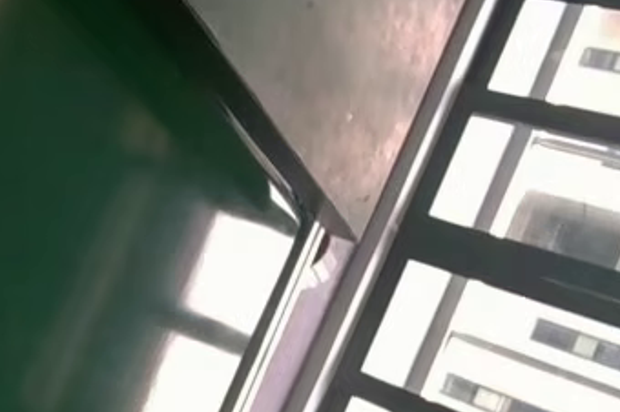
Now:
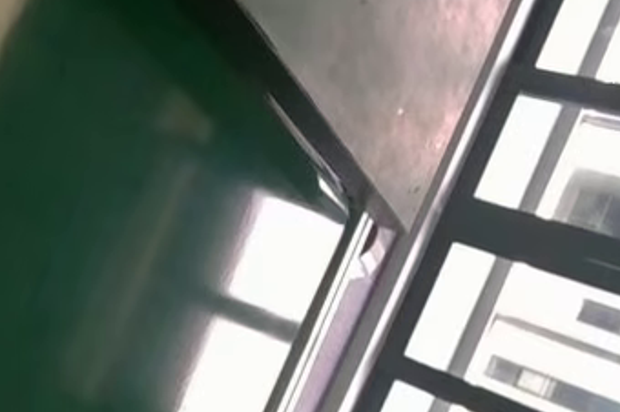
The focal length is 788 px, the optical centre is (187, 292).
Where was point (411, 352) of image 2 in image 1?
[367, 369]
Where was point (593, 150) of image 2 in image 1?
[545, 172]
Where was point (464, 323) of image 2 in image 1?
[420, 340]
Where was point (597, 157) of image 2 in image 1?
[548, 179]
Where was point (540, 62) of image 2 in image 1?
[493, 83]
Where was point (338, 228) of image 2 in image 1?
[289, 239]
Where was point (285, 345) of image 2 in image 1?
[236, 359]
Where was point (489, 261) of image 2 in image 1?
[444, 279]
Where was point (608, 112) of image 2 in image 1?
[558, 133]
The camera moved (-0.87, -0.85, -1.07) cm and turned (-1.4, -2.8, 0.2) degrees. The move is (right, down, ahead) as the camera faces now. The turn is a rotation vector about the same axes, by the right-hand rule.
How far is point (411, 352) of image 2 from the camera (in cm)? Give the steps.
Match in image 1: (367, 369)
Lens distortion: small
With the camera's turn undone = (367, 369) rotated by (1.4, 2.8, -0.2) degrees = (408, 350)
Parallax in x = 408 - 411 = -3 px, too small to triangulate
Depth by eye ≈ 233.3 cm
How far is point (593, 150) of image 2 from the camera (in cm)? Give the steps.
Match in image 1: (545, 172)
Lens distortion: small
With the camera's turn undone = (545, 172) rotated by (1.4, 2.8, -0.2) degrees = (594, 148)
Parallax in y = 148 - 150 = -2 px, too small to triangulate
Depth by eye ≈ 234.4 cm
